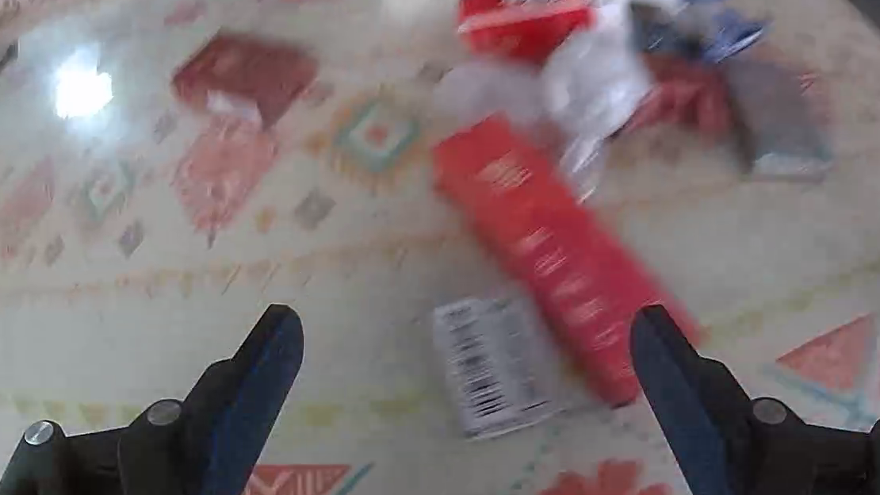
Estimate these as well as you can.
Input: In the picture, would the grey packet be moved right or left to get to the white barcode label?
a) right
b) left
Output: b)
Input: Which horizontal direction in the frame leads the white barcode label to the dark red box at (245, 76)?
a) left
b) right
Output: a)
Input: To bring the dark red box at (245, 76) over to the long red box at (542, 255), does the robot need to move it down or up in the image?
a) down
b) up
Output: a)
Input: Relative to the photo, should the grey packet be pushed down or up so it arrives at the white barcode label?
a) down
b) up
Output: a)
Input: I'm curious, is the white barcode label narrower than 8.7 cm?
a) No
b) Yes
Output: b)
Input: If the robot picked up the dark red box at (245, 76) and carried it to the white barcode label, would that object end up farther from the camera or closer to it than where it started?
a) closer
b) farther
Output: a)
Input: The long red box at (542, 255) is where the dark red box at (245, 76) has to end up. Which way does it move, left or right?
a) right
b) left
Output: a)
